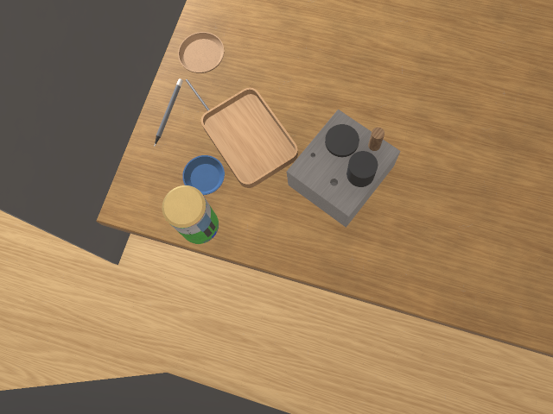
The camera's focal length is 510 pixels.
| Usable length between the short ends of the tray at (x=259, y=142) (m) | 0.154 |
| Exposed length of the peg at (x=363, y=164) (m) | 0.043 |
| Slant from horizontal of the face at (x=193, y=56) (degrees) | 0 |
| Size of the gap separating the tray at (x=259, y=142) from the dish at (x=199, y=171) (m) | 0.009 |
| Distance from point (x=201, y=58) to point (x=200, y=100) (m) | 0.089 |
